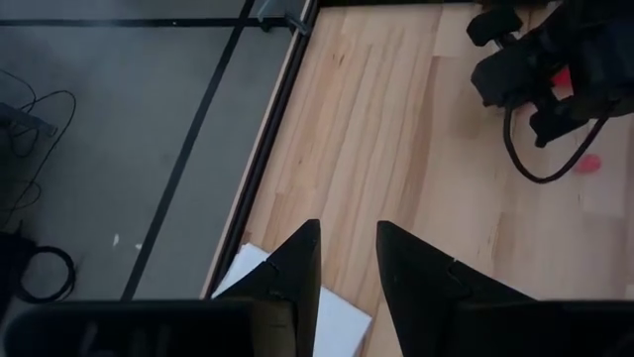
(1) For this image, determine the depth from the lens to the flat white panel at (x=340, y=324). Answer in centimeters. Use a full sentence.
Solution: Seen from the camera, the flat white panel at (x=340, y=324) lies at a depth of 45.3 cm.
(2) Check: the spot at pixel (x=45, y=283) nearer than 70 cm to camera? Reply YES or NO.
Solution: NO.
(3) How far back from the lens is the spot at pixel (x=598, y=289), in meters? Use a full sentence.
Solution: The camera sees the spot at pixel (x=598, y=289) at a depth of 0.388 m.
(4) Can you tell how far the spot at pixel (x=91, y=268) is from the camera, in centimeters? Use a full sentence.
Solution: The z-distance from the camera to the spot at pixel (x=91, y=268) is 168.0 cm.
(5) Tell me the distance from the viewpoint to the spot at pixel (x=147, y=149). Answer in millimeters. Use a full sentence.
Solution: The distance from the camera to the spot at pixel (x=147, y=149) is 1867 mm.
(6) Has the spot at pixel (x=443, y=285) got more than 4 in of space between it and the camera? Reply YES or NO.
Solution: NO.
